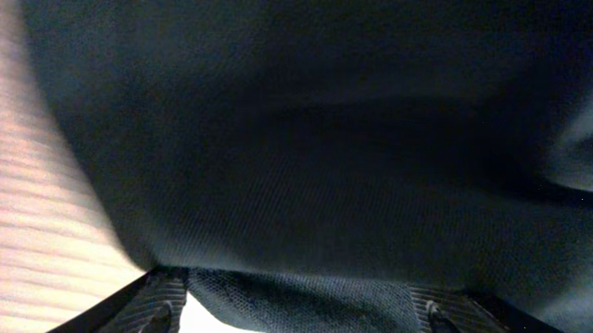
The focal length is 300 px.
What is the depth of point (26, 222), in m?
0.087
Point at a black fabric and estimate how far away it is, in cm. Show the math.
Position in the image: (284, 129)
Endpoints: (82, 166), (537, 166)
Size in the image = 537 - 82 = 455 px
Physical size ≈ 12.2 cm
Distance = focal length · physical size / size in the image = 300 · 12.2 / 455 = 8.0 cm
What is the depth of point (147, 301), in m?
0.073
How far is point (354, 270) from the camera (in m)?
0.081
